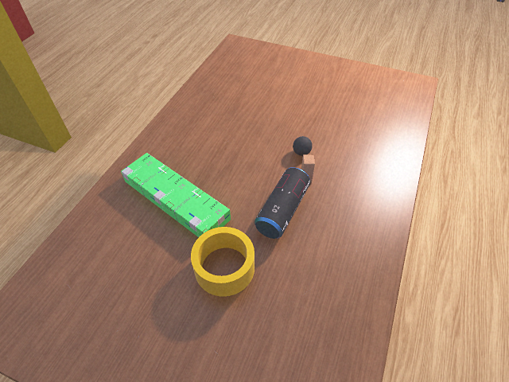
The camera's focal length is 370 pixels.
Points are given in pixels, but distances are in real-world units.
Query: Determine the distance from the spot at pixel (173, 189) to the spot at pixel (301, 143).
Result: roughly 10.5 inches
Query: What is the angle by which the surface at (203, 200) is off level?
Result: roughly 0 degrees
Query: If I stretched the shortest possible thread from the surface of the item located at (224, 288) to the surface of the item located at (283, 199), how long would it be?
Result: roughly 1.4 inches
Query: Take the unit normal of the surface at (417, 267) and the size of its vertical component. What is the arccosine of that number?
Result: roughly 0 degrees
